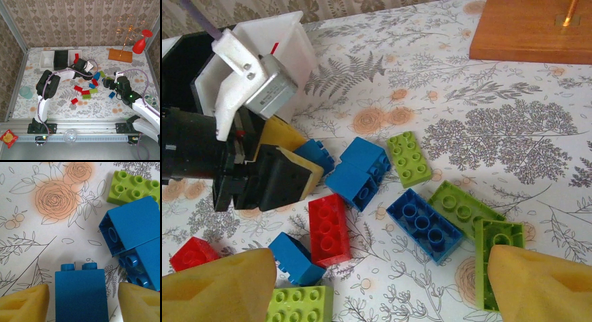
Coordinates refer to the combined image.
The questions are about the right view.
- Please find the distance between the upturned blue brick @ x=424, y=224 and the gripper's fingertips. I need it in cm. Reply in plain English.
- Distance from the fingertips to the upturned blue brick @ x=424, y=224: 15.1 centimeters.
- What forward distance along the gripper's pointing direction separates the fingertips from the red brick @ x=328, y=229 (cm)? Answer in a sentence.
- For the fingertips to be even with the red brick @ x=328, y=229, the arm must advance 13.6 centimeters.
- Please report the left/right offset of the red brick @ x=328, y=229 from the gripper. I need it in cm. Answer in a sentence.
- The off-center distance of the red brick @ x=328, y=229 from the gripper centerline is 5.0 centimeters to the left.
